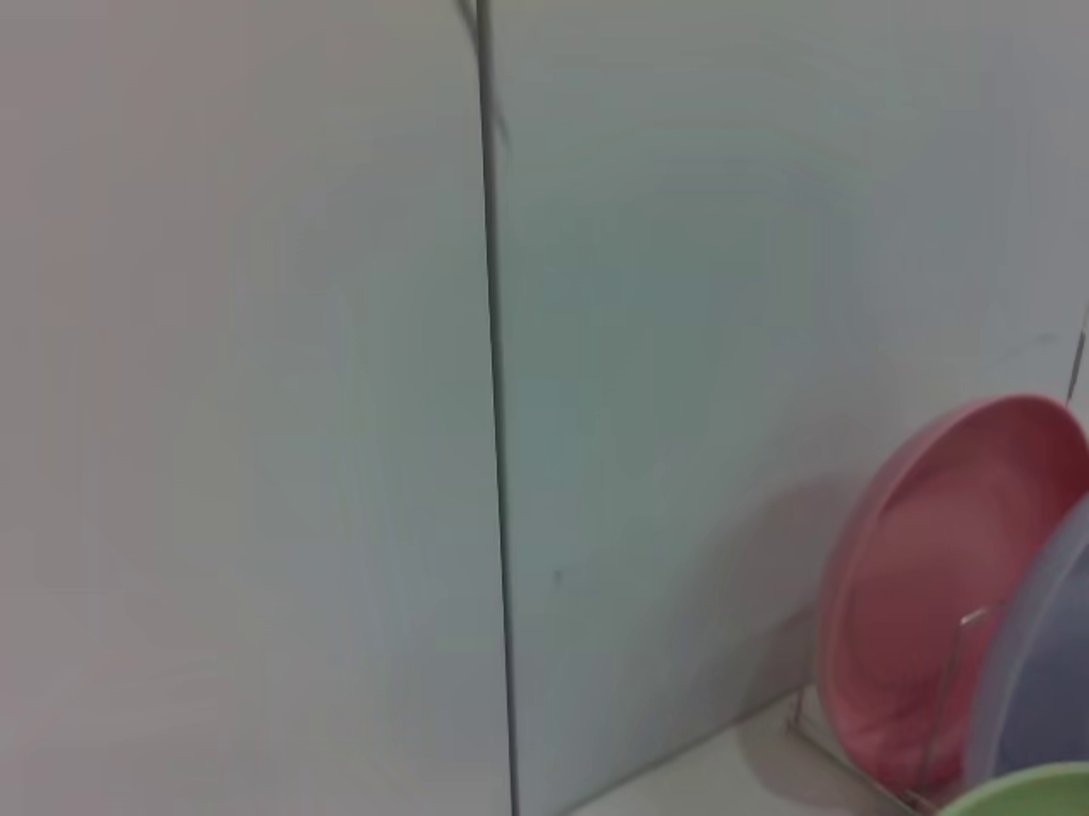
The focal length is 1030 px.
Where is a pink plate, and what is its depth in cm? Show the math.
Pixel: (936, 595)
Edge pixels: (853, 761), (1017, 395)
Size in pixels = sqrt((1017 - 853)^2 + (761 - 395)^2) = 401 px
Real size: about 18.1 cm
Distance from the camera = focal length * real size / size in pixels = 1030 * 18.1 / 401 = 46.5 cm
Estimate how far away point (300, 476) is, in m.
0.355
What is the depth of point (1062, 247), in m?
0.588
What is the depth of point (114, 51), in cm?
28.2
